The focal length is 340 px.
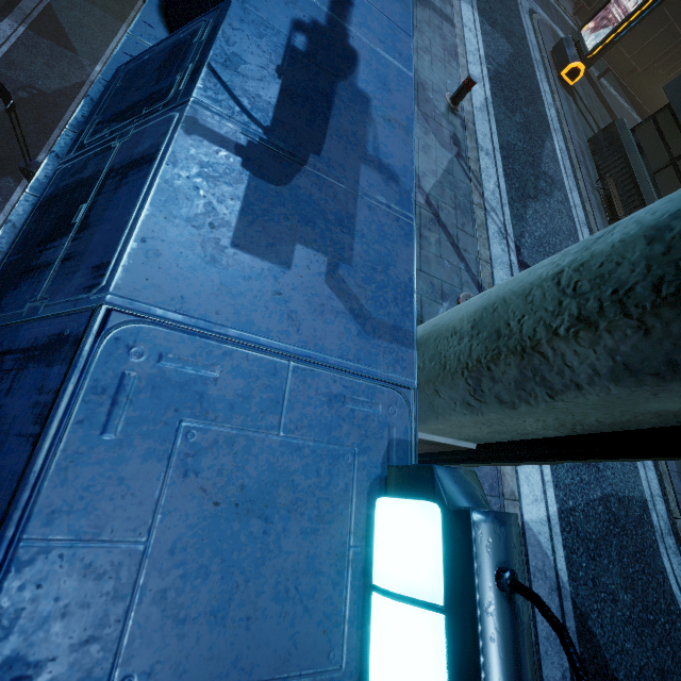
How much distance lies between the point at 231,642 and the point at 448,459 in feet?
8.45

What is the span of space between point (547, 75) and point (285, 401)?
16.3m

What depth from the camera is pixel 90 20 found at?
1748 cm

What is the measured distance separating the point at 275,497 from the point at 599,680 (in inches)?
229

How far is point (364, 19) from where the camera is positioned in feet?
7.73

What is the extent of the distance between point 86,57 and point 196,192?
23602 millimetres

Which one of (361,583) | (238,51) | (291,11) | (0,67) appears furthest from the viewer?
(0,67)

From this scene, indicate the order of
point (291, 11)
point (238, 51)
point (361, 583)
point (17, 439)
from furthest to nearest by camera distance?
point (291, 11), point (238, 51), point (361, 583), point (17, 439)

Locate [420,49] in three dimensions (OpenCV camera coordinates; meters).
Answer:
(1.75, -6.34, 7.42)

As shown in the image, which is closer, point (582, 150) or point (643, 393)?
point (643, 393)

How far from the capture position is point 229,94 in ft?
4.95

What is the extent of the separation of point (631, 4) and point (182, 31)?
20.3 meters

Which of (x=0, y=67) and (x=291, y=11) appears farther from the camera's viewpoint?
(x=0, y=67)

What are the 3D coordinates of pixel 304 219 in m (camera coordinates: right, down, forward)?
(-0.16, -0.53, 1.49)

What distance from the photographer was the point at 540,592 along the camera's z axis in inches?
163

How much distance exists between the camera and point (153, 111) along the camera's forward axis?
1514mm

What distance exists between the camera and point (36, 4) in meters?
16.3

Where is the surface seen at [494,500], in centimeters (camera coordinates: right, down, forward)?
(191, 199, 423)

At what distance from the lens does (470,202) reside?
6340 mm

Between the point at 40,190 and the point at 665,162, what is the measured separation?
1402cm

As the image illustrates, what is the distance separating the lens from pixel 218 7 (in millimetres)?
1769

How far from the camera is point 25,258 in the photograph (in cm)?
140

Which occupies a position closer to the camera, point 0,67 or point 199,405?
point 199,405
